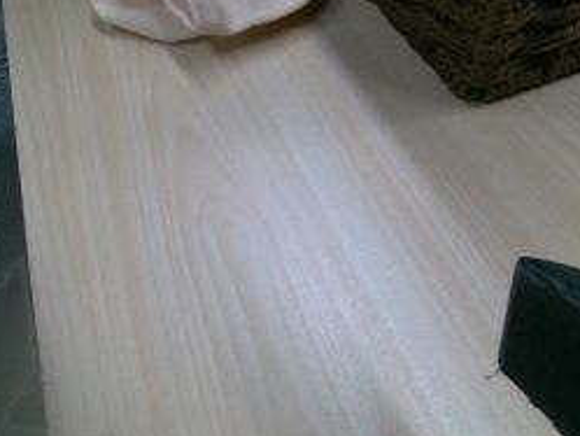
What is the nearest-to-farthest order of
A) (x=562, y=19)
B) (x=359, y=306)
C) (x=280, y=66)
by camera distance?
(x=359, y=306) → (x=562, y=19) → (x=280, y=66)

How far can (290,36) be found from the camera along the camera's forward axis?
244 mm

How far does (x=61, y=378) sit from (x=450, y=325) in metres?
0.123

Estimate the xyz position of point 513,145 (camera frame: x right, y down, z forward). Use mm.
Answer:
(81, -26, 199)

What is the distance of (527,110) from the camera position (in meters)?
0.209

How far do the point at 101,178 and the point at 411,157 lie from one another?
121mm

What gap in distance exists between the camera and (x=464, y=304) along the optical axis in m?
0.164

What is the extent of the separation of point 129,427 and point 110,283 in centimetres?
5.1

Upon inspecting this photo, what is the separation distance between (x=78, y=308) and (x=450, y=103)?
0.163 m

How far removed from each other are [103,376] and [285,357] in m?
0.058

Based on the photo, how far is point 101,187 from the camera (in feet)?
0.643

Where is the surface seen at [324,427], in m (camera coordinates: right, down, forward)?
(0.010, 0.059, 0.143)

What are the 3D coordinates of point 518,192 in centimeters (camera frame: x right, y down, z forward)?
(7.8, -0.8, 18.7)

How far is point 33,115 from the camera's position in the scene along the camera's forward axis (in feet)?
0.728

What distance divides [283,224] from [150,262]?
0.049 meters

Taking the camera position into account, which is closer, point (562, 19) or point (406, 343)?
point (406, 343)

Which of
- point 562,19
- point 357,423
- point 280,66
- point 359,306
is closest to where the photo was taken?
point 357,423

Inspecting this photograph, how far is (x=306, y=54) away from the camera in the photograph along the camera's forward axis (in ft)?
0.771

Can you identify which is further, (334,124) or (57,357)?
(334,124)

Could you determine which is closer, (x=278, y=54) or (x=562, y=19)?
(x=562, y=19)

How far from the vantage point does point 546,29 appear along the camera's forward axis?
19.4 centimetres

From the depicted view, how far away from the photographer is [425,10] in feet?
0.704

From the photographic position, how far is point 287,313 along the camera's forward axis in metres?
0.163
